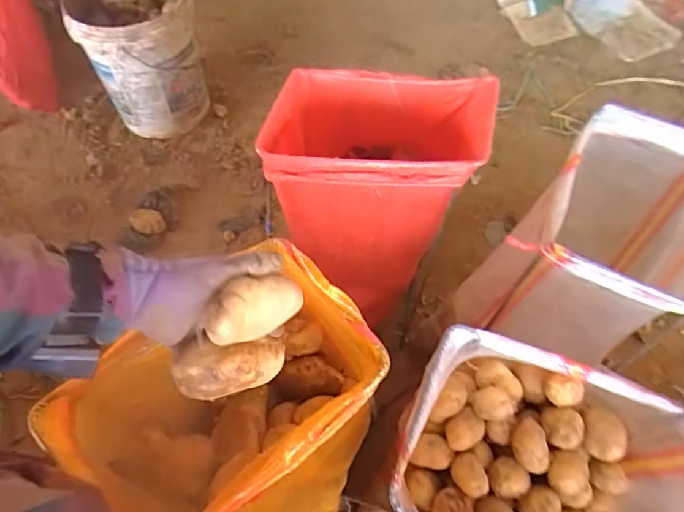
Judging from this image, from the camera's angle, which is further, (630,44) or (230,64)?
(630,44)

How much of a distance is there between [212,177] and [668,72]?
1.48m

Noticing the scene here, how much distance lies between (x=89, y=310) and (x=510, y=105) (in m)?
1.43

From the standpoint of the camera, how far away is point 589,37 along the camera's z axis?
1.65 metres

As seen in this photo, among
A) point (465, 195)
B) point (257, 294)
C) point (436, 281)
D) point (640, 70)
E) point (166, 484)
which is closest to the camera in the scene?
point (257, 294)

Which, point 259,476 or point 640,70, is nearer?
point 259,476

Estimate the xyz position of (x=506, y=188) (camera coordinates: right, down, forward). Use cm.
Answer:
(46.3, -18.9, 137.1)

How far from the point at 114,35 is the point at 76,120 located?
0.39 m

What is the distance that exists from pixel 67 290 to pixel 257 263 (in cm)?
14.2

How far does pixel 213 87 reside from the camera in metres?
1.48

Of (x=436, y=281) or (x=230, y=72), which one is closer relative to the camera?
(x=436, y=281)

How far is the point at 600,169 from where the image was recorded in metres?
0.79

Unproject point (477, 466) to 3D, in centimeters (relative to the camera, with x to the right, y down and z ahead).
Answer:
(15.5, 24.1, 55.8)

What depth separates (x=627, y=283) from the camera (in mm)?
549

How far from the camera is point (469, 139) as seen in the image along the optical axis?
834 mm

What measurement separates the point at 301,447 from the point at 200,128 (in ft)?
4.04

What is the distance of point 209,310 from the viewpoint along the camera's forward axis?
0.42 m

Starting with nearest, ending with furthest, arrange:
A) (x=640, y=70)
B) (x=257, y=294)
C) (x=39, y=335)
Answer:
(x=39, y=335) < (x=257, y=294) < (x=640, y=70)

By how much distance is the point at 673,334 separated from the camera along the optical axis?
113.1 centimetres

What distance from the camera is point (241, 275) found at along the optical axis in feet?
1.35

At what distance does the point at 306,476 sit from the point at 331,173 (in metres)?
0.38

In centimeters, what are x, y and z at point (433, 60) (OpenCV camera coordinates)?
(32.5, -69.8, 173.9)

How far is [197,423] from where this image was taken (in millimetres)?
663
